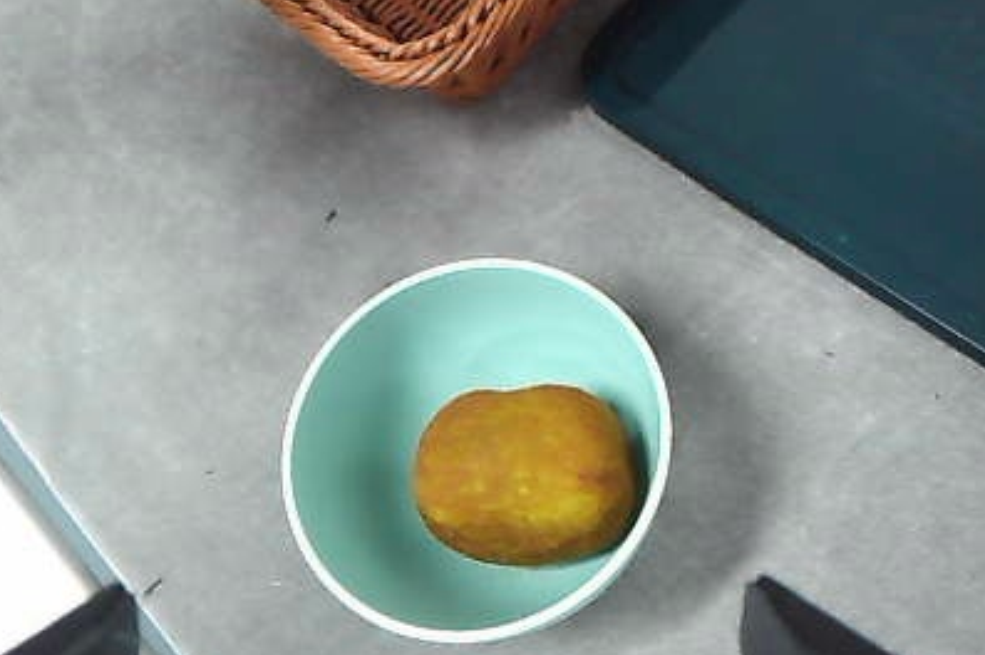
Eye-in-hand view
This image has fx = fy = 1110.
(1) what depth is the yellow-brown fruit at
Solution: 33.5 centimeters
(2) Can you tell how far the bowl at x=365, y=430 is from the camera?
Solution: 37.5 centimeters
(3) In which lateral direction, left or right, does the bowl sit relative to the gripper?
Solution: Left
(4) The yellow-brown fruit, left or right of the fingertips, and how much?
Solution: Right by 2.5 centimeters
